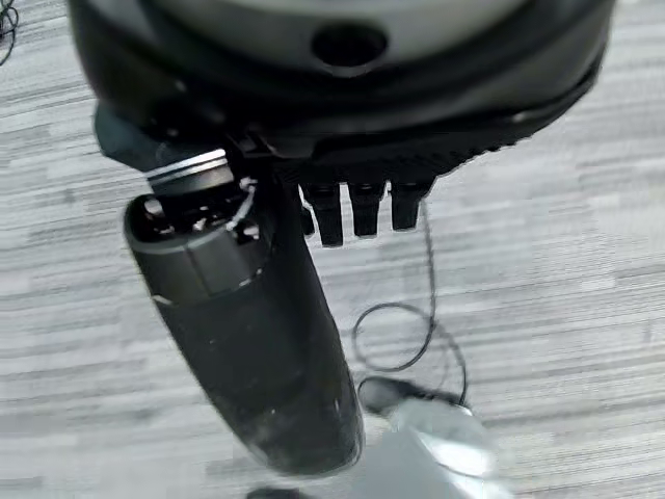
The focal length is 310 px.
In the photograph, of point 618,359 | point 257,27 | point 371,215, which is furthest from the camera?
point 618,359

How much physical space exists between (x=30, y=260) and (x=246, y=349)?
893mm

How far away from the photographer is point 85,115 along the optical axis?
73.1 centimetres

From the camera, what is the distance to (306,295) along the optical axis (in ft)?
0.235

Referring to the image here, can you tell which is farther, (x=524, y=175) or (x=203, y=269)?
(x=524, y=175)

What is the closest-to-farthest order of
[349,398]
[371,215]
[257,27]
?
[257,27], [349,398], [371,215]

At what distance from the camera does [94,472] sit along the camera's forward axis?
1.983 ft

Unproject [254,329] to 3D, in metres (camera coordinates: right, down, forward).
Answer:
(-0.016, 0.014, 0.064)

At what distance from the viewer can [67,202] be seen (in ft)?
2.308

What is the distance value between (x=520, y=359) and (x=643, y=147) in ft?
1.634

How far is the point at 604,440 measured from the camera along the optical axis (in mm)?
542

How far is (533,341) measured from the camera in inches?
22.81

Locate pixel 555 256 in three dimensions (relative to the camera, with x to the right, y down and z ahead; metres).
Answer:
(0.433, -0.004, 0.602)

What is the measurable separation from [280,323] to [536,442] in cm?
68.1

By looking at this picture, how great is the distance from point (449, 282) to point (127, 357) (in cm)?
66.2

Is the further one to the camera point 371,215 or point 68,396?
point 68,396

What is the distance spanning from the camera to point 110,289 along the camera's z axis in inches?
26.03

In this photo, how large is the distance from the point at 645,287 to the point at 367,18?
31.51 inches

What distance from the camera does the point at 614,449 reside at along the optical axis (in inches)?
21.16

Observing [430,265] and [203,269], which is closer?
[203,269]

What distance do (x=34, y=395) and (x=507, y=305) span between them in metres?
0.968

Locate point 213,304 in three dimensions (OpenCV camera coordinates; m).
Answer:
(-0.022, 0.009, 0.059)

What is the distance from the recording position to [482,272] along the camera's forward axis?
609 millimetres
